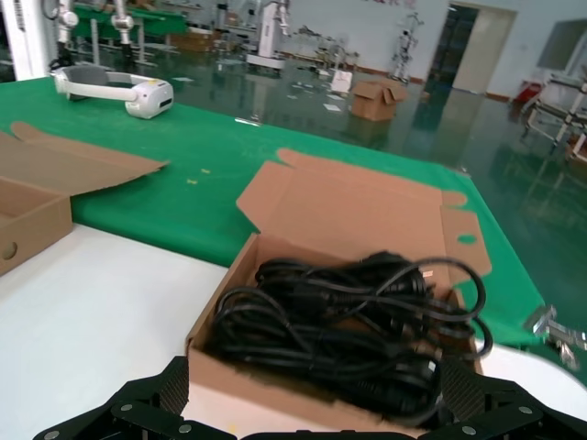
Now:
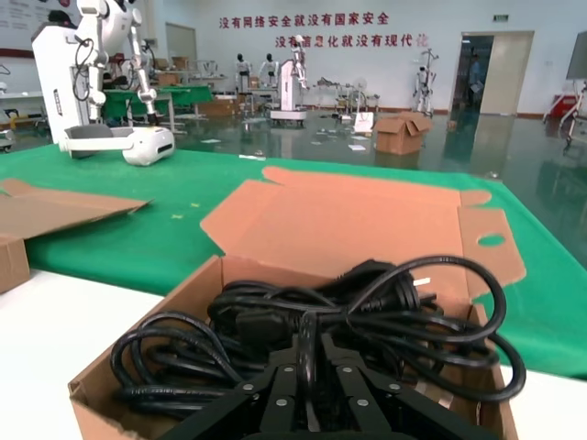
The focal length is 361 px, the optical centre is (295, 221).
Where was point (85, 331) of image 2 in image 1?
[141, 286]
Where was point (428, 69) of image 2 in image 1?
[411, 34]
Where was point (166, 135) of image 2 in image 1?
[167, 89]
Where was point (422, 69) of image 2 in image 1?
[405, 33]
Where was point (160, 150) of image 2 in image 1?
[161, 105]
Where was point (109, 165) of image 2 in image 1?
[109, 113]
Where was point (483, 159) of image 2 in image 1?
[448, 136]
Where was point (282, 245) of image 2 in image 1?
[303, 226]
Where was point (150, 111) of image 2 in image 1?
[125, 41]
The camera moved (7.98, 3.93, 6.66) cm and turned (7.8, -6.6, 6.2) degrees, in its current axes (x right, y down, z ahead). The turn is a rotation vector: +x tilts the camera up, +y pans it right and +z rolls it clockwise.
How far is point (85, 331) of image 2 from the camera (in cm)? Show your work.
Same point in image 1: (141, 286)
Lens distortion: small
With the camera's turn undone = (141, 286) rotated by (-7.8, 6.6, -6.2) degrees = (194, 349)
Disparity in x = 194 - 85 = 109 px
Pixels from centre = 194 - 295 = -101 px
Depth = (focal length × move right - pixels from centre × move ahead) / disparity = (361 × 7.98 - (-101) × 6.66) / 109 = (2880.78 - (-672.66)) / 109 = 3553.44 / 109 = 32.6 cm
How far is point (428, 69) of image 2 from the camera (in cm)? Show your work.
Same point in image 1: (411, 34)
Lens distortion: small
With the camera's turn undone = (411, 34) rotated by (-7.8, 6.6, -6.2) degrees = (432, 73)
Disparity in x = 432 - 428 = 4 px, too small to triangulate
Depth ≈ 632.0 cm
